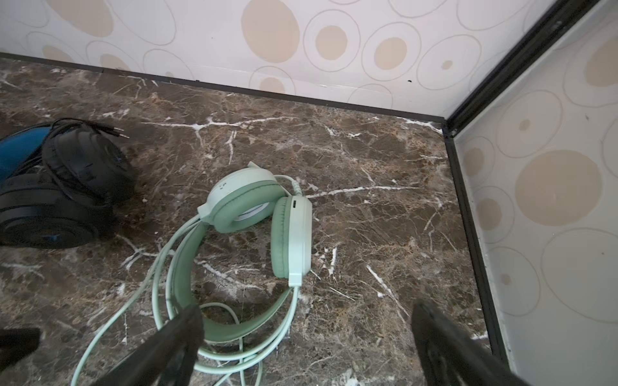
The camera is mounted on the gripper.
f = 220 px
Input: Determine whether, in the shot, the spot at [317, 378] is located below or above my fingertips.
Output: Below.
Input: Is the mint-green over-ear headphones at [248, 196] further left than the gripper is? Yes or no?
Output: Yes.
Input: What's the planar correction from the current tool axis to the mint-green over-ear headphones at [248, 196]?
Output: 7.0cm to the left, 3.6cm down.
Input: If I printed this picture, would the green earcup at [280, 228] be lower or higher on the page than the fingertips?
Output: Higher.
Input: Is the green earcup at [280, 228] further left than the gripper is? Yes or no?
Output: Yes.
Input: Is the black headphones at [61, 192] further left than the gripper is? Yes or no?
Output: Yes.
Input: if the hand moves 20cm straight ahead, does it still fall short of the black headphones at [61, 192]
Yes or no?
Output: No.
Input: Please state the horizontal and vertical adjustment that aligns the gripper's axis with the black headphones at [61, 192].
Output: 28.0cm to the left, 2.5cm down.
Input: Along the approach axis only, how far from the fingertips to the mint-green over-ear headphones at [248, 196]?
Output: About 16.9cm.
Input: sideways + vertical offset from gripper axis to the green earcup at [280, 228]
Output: 3.0cm to the left, 6.0cm down.
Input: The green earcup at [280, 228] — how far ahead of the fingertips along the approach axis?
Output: About 14.1cm.
